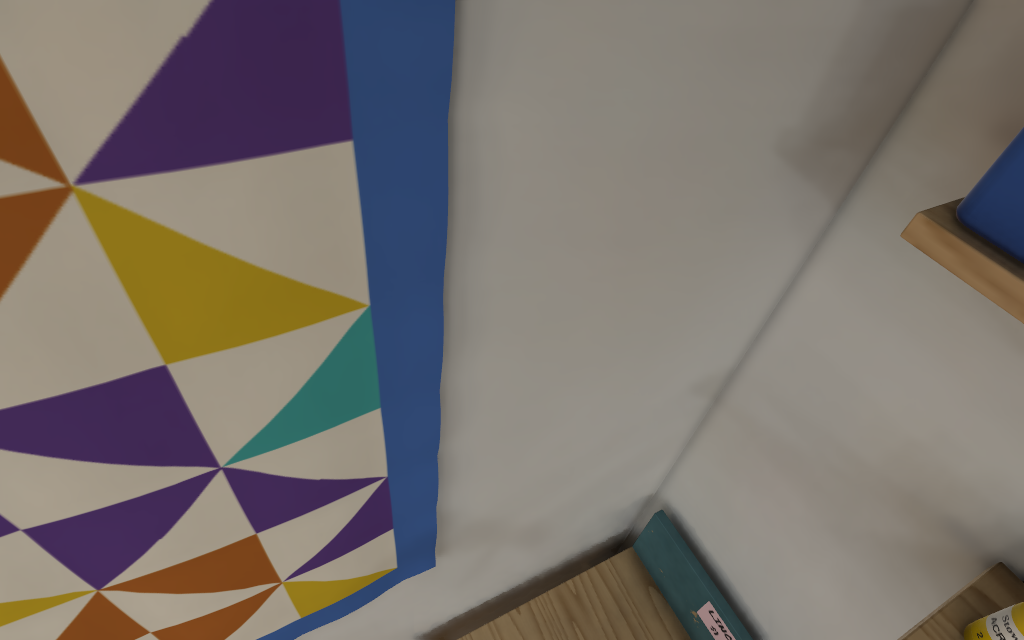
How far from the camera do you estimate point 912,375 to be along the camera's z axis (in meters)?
0.600

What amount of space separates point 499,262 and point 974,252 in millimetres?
295

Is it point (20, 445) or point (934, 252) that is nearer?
point (20, 445)

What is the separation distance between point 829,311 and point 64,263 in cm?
70.8

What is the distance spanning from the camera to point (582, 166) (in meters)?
0.390

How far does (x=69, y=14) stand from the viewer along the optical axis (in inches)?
7.73

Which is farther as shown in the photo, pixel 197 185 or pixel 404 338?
pixel 404 338

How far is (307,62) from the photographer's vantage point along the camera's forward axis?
24.6 centimetres

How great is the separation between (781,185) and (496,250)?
0.301 m

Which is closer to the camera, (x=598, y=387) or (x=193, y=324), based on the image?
(x=193, y=324)

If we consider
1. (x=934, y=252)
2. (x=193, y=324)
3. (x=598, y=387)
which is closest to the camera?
(x=193, y=324)

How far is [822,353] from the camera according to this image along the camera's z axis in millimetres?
691

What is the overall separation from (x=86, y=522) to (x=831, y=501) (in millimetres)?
798

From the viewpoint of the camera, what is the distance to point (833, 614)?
2.595 feet

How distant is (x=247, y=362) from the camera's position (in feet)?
1.141

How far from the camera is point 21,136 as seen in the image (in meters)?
0.216

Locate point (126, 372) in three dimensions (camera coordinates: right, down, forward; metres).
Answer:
(-0.213, 0.029, 0.312)

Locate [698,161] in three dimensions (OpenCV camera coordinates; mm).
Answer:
(147, -125, 447)

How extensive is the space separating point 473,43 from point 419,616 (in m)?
0.933

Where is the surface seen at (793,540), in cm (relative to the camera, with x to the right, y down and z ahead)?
(40.8, 32.0, 82.0)

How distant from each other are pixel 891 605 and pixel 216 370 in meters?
0.810

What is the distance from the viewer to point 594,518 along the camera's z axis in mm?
1041

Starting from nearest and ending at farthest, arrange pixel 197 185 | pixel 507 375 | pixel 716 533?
pixel 197 185, pixel 507 375, pixel 716 533
